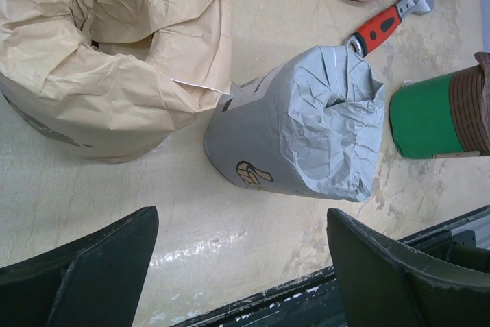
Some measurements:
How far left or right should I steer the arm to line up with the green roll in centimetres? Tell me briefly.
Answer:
23.0 cm right.
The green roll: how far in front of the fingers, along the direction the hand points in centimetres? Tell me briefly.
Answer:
About 23.4 cm, forward only.
